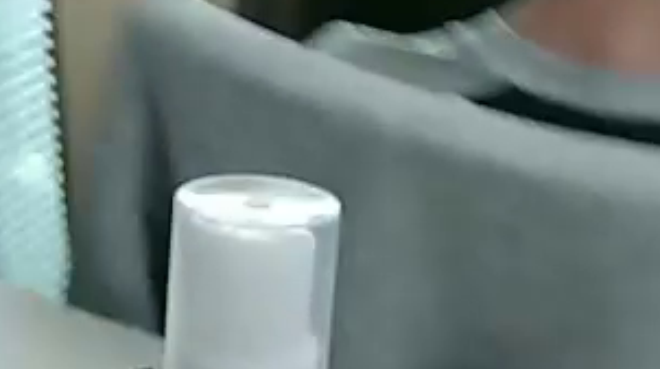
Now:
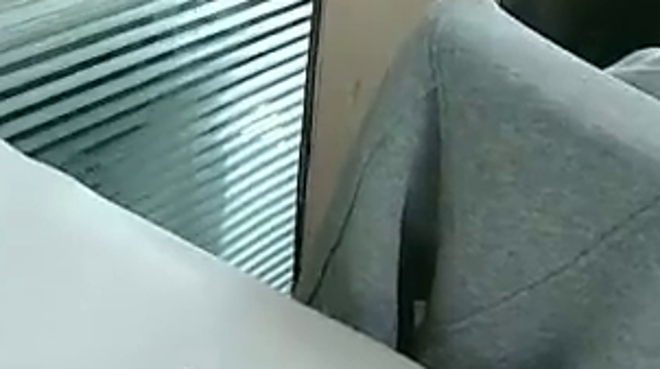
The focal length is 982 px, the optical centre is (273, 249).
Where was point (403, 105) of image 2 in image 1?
[125, 99]
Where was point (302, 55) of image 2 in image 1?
[47, 84]
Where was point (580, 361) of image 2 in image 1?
hidden
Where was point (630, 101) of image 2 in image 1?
[309, 63]
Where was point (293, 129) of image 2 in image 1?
[49, 158]
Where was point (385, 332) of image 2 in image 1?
[142, 317]
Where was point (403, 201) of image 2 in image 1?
[139, 190]
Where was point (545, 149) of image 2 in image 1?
[251, 120]
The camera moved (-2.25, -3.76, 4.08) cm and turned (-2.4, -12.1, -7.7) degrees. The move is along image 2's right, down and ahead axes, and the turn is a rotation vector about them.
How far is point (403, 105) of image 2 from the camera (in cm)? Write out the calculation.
Match in image 1: (125, 99)
Lens distortion: small
Without the rotation = (125, 99) rotated by (2.4, 12.1, 7.7) degrees = (357, 53)
Parallax in y = 53 − 105 = -52 px
Pixels from centre = 53 − 249 = -196 px
Depth = (focal length × move down − pixels from centre × move ahead) / parallax = (982 × (-3.76) − (-196) × 4.08) / (-52) = (-3692.32 − (-799.68)) / (-52) = -2892.64 / (-52) = 55.6 cm
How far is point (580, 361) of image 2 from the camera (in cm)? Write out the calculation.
Match in image 1: hidden, so can't triangulate
Depth by eye ≈ 51.5 cm
